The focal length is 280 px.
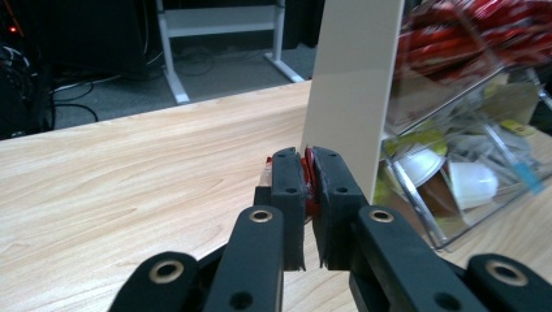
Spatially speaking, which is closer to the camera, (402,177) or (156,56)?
(402,177)

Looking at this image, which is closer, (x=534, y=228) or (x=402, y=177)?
(x=402, y=177)

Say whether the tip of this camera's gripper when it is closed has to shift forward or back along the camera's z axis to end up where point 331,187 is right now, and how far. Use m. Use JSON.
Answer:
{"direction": "back", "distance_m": 0.032}

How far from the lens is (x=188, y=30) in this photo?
166.5cm

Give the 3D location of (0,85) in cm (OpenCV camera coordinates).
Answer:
(-111.5, -28.9, 113.8)

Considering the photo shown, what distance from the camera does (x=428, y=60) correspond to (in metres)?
0.20

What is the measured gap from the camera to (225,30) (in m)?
1.77

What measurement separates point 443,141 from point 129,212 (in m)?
0.34

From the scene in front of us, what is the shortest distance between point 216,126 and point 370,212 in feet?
1.18

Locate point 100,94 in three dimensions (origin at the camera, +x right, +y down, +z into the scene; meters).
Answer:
(-0.982, -0.349, 1.572)

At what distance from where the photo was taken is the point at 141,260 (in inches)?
10.14

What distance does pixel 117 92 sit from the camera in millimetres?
1595

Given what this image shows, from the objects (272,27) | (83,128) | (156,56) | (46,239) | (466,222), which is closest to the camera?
(466,222)

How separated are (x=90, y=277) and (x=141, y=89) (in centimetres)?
161.8

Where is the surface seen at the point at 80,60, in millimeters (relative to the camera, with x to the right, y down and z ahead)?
(-1047, -513, 1495)

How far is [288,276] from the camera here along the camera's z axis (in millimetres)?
261

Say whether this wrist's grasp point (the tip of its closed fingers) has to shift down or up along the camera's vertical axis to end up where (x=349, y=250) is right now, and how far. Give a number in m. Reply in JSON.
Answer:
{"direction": "down", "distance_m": 0.020}

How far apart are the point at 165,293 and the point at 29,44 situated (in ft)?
6.26

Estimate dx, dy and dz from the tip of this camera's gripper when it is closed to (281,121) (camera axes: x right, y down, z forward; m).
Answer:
(-0.001, -0.061, 0.323)

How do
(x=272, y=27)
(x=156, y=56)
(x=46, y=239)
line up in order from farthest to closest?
(x=272, y=27) → (x=156, y=56) → (x=46, y=239)

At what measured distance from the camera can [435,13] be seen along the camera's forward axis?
19.8 cm

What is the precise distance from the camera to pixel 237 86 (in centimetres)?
176.1

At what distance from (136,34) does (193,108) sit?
3.927 feet

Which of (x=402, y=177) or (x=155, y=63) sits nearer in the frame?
(x=402, y=177)

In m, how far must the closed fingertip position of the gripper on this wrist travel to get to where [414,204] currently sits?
0.14

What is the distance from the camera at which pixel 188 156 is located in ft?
1.18

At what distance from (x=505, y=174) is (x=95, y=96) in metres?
1.80
